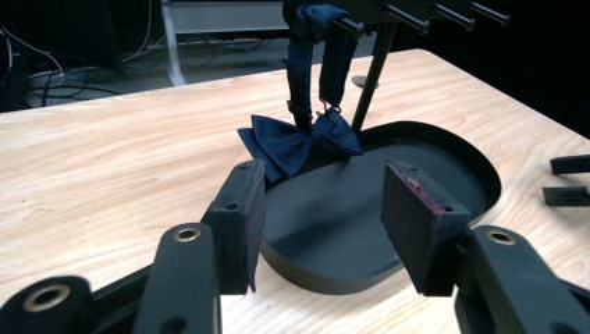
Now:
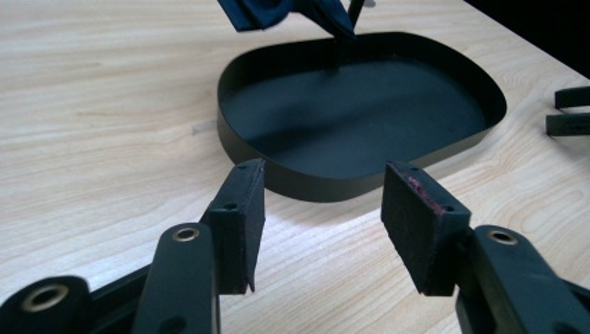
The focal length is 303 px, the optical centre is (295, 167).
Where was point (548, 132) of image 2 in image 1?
[547, 202]
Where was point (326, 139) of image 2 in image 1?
[343, 232]
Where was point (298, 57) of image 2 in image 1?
[314, 156]
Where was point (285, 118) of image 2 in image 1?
[307, 215]
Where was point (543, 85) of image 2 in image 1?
[540, 150]
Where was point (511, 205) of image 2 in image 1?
hidden
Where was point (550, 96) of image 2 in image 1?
[547, 162]
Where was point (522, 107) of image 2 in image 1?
[521, 176]
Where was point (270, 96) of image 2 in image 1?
[293, 195]
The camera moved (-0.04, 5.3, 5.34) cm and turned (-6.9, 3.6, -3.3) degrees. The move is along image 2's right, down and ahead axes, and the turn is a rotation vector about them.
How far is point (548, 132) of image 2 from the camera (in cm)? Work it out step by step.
Match in image 1: (547, 202)
Lens distortion: small
With the camera's turn undone = (547, 202) rotated by (6.9, -3.6, 3.3) degrees = (513, 178)
Parallax in y = 178 - 132 = 46 px
Pixels from centre = 178 - 167 = 11 px
Depth = (focal length · move down - pixels from centre · move ahead) / parallax = (303 · 5.3 - 11 · 5.34) / 46 = (1605.9 - 58.74) / 46 = 1547.16 / 46 = 33.6 cm
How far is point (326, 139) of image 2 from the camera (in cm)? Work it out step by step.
Match in image 1: (343, 232)
Lens distortion: small
With the camera's turn undone = (343, 232) rotated by (6.9, -3.6, 3.3) degrees = (320, 196)
Parallax in y = 196 - 139 = 57 px
Pixels from centre = 196 - 167 = 29 px
Depth = (focal length · move down - pixels from centre · move ahead) / parallax = (303 · 5.3 - 29 · 5.34) / 57 = (1605.9 - 154.86) / 57 = 1451.04 / 57 = 25.5 cm
